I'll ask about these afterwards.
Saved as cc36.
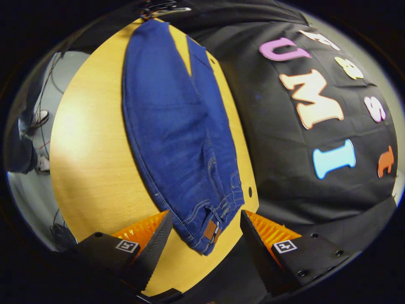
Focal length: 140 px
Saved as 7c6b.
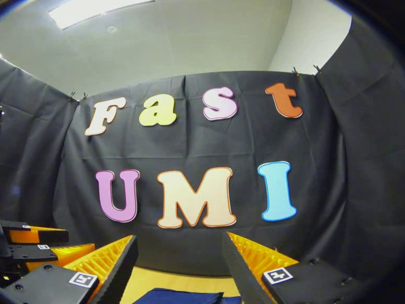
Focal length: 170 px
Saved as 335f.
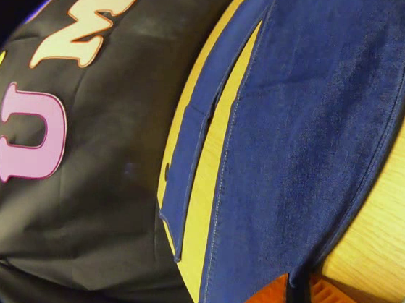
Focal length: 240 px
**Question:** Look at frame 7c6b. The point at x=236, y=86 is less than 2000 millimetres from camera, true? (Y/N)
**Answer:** Y

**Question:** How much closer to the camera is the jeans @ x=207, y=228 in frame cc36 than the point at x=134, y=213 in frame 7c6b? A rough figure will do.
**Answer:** 538 millimetres

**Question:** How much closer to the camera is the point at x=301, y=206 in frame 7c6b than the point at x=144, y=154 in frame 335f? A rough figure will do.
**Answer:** 186 millimetres

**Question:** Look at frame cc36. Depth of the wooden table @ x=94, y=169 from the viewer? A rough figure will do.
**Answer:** 115 millimetres

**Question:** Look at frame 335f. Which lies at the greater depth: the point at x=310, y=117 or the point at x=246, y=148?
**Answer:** The point at x=246, y=148

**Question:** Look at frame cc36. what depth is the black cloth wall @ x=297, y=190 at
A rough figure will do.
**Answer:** 564 millimetres

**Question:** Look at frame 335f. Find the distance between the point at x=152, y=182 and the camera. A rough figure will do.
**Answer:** 868 millimetres

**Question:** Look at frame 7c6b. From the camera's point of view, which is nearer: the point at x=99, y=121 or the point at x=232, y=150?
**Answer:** The point at x=232, y=150

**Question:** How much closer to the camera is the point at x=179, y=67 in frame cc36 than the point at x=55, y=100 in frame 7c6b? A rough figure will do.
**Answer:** 599 millimetres

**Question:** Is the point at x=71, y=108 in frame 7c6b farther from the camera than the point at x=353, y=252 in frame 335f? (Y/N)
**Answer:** Y

